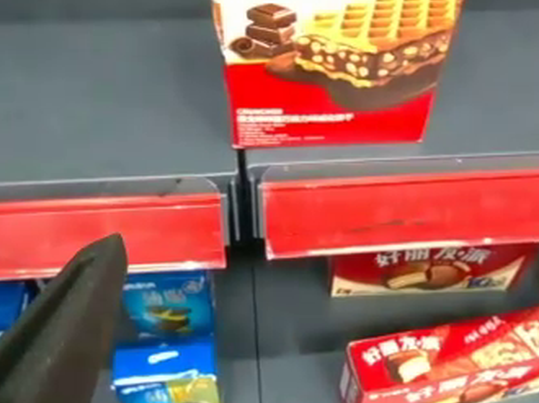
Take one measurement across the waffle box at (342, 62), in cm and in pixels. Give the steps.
Real span ≈ 9.3 cm
Edges: (226, 62), (443, 62)
Span in the image = 443 − 226 = 217 px
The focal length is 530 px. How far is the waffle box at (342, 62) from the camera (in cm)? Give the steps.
Depth = focal length × real span / span in the image = 530 × 9.3 / 217 = 22.7 cm
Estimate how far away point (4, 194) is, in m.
0.267
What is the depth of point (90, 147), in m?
0.281
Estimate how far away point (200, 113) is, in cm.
29.3
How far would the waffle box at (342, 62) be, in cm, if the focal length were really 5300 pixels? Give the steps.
Depth = focal length × real span / span in the image = 5300 × 9.3 / 217 = 227.1 cm
